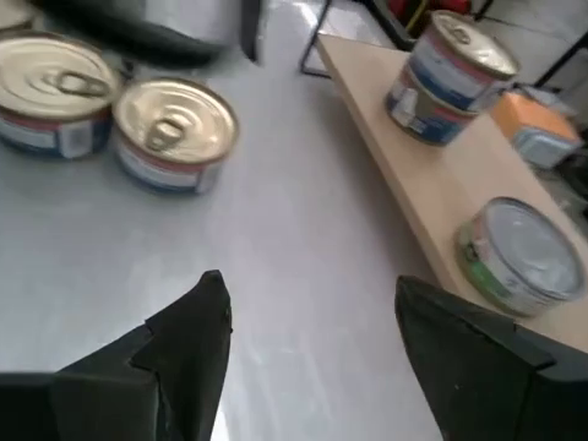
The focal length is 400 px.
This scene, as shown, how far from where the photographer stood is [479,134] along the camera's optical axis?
434mm

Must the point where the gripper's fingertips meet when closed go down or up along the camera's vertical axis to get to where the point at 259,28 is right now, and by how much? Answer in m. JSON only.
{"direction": "up", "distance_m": 0.126}

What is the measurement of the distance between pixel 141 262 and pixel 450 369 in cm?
21.5

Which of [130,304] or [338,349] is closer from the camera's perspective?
[130,304]

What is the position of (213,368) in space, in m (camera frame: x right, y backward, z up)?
(-0.017, -0.085, -0.032)

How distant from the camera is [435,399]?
3.41 inches

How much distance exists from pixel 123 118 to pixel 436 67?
0.810 feet

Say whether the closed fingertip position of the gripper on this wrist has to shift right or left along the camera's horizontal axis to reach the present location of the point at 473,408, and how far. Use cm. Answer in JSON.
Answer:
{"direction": "right", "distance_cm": 2.4}

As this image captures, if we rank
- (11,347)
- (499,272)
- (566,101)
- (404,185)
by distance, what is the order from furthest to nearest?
(566,101), (404,185), (499,272), (11,347)

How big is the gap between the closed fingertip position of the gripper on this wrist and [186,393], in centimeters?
5.0

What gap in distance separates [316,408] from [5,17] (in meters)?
0.338

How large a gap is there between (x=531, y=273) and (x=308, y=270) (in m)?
0.150

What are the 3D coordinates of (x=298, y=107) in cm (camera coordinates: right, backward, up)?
(0.5, -42.1, 11.9)

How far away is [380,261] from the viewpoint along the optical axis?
0.333m

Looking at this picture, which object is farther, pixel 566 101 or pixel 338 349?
pixel 566 101

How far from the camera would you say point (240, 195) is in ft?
1.043

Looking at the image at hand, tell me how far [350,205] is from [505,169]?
17.5 cm

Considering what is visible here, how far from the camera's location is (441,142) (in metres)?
0.378

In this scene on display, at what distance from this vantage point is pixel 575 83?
2937 millimetres

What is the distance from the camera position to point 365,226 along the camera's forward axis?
0.352 metres

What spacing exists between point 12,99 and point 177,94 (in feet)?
0.333

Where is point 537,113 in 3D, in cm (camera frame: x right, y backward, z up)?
(148.9, -244.9, 65.7)

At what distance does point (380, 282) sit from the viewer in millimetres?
319

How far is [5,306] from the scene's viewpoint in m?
0.208

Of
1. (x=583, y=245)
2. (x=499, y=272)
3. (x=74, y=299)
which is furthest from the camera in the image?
(x=583, y=245)

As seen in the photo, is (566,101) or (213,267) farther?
(566,101)

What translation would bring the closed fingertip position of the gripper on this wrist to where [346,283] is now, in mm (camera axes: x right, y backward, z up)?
(31, -196, -29)
